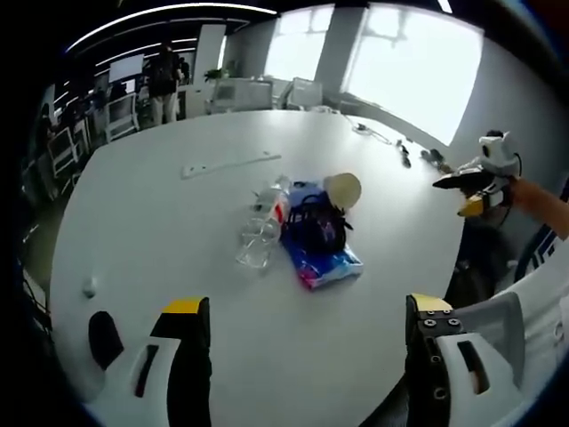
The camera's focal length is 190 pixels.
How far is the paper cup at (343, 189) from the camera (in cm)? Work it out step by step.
True span: about 6.8 cm
Edge pixels: (337, 174), (351, 206)
Apparent span = sqrt((351 - 337)^2 + (206 - 174)^2) = 35 px
Depth = focal length * true span / apparent span = 190 * 6.8 / 35 = 36.9 cm
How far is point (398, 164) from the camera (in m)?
0.779
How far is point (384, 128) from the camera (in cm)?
145.3
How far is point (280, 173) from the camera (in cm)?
47.1
